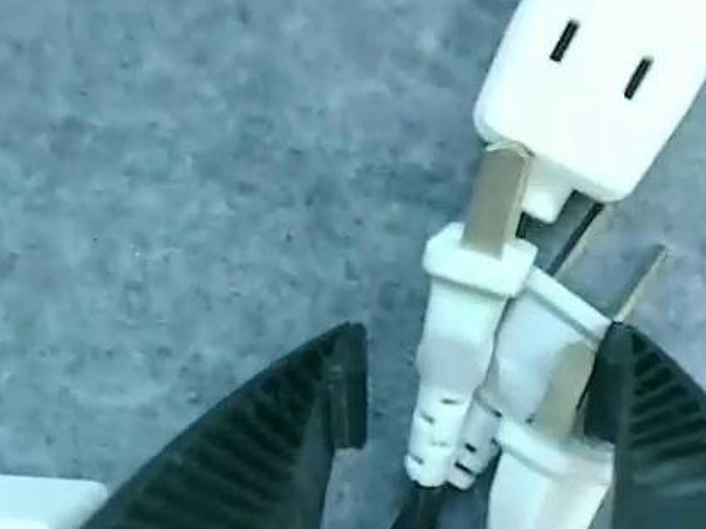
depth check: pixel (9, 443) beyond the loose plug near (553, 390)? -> yes
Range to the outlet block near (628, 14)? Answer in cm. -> 10.6
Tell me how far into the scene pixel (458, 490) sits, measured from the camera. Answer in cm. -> 13.7
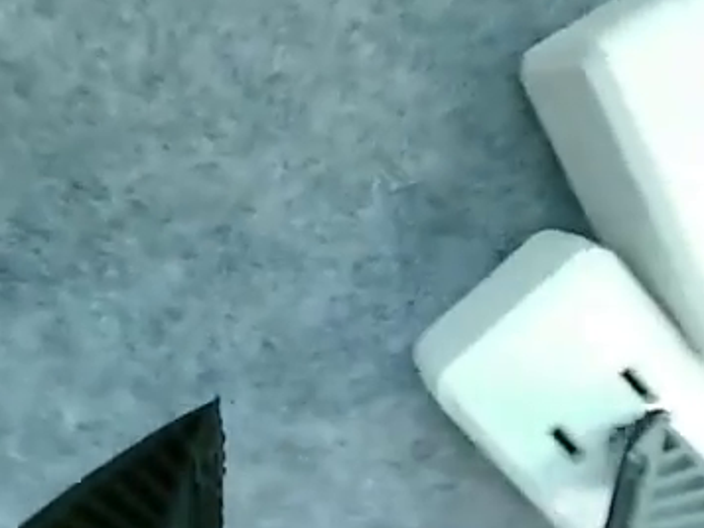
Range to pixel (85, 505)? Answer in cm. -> 10.1
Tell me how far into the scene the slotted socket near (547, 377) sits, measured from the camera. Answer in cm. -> 12.6
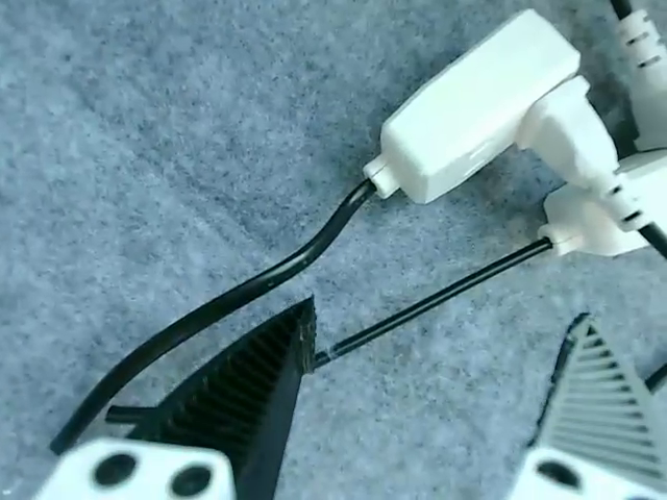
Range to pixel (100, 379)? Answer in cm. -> 13.7
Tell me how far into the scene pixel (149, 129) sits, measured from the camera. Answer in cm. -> 13.1
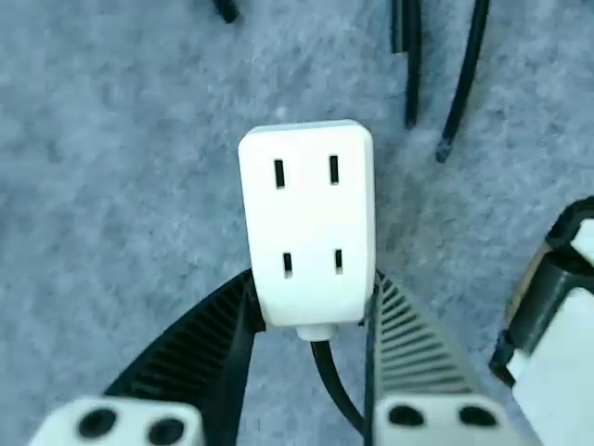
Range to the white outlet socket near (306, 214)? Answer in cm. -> 10.7
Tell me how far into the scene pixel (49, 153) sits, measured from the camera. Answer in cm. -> 11.8
